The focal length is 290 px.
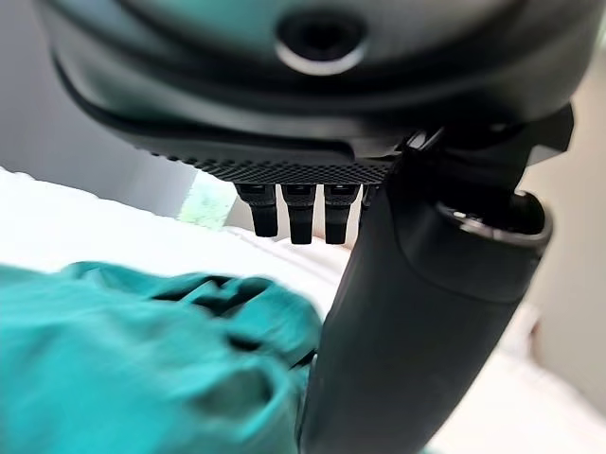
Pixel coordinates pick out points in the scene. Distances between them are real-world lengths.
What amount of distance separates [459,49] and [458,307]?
0.043 metres

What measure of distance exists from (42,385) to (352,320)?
0.120 meters

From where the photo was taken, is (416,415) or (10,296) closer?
(416,415)

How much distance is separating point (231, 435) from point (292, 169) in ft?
0.334

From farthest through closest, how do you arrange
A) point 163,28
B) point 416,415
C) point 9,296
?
point 9,296, point 416,415, point 163,28

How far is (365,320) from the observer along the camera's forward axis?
6.2 cm

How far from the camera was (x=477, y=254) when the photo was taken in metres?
0.051

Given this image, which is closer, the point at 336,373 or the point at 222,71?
the point at 222,71

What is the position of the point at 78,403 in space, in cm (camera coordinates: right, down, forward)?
(-8.4, 5.8, 10.0)

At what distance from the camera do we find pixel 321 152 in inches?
2.49

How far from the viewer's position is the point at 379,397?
6.7 centimetres

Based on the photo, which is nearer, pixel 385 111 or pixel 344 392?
pixel 385 111

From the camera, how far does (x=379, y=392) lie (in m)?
0.067

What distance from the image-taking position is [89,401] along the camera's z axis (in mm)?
101

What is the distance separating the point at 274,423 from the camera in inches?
4.74

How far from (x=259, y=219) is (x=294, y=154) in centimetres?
11.0

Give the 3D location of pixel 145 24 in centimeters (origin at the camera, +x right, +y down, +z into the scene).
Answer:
(-2.4, -3.0, 4.0)

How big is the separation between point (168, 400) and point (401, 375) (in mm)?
89

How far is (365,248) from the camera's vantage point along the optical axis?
61 millimetres

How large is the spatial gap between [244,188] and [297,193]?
3.0cm

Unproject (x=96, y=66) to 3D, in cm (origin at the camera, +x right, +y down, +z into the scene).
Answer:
(-3.5, -2.8, 4.6)

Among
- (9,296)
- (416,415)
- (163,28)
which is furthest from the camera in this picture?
(9,296)

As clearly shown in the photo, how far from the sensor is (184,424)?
101mm
